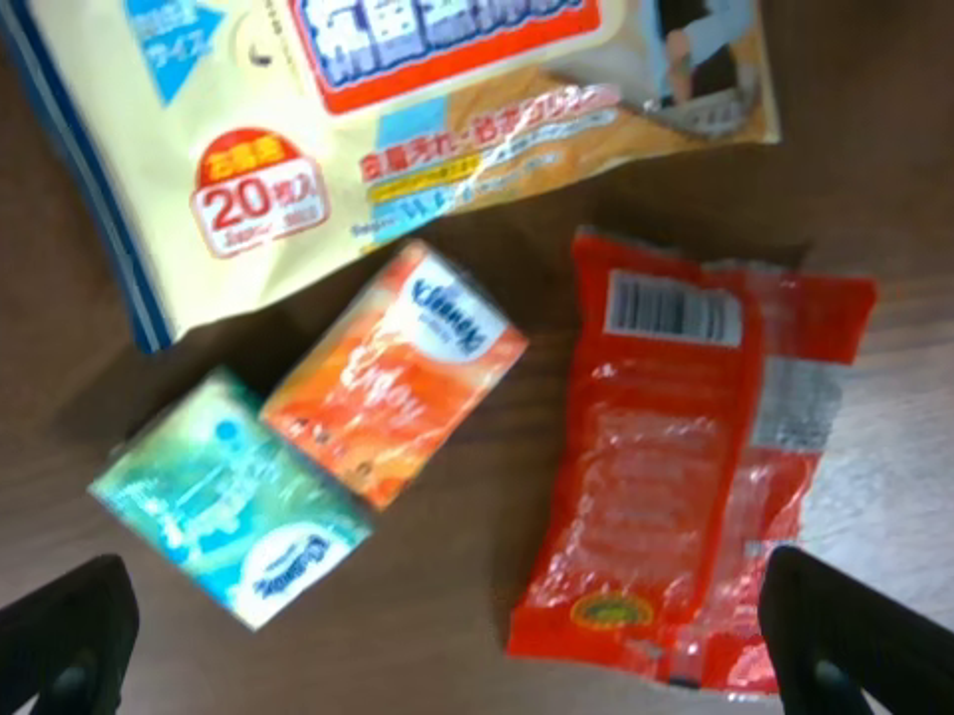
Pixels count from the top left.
(1) Tell me whether the red snack packet near 690,467 is left or right of the end effector. Reply in plain English.
Solution: Right.
(2) How much left-right adjustment before the fingers are lined up with the orange tissue pack near 394,374? A rough figure will do. Reply in plain English.
Solution: It comes to 2 cm left.
(3) Project the fingertip-to-red snack packet near 690,467 vector onto the approach axis: how long is it? A rough figure will do. Reply in plain English.
Solution: The red snack packet near 690,467 is 11 cm ahead.
(4) Camera view: the wipes pack near 414,140 left or right of the gripper? Reply in plain English.
Solution: Left for the wipes pack near 414,140.
(5) how far till the fingertips are even with the orange tissue pack near 394,374
A rough figure will do. Reply in plain English.
Solution: Estimated 11 cm.
(6) what's the forward distance to the teal tissue pack near 235,521 from the fingertips along the gripper's axis
A rough figure will do. Reply in plain English.
Solution: That'd be 9 cm.
(7) how far sideways is the teal tissue pack near 235,521 from the tool tip
A rough figure will do. Reply in plain English.
Solution: Looks like 7 cm left.
(8) Is it an upward or downward move in the gripper's image to point at the wipes pack near 414,140? Reply in plain English.
Solution: Head up to aim at the wipes pack near 414,140.
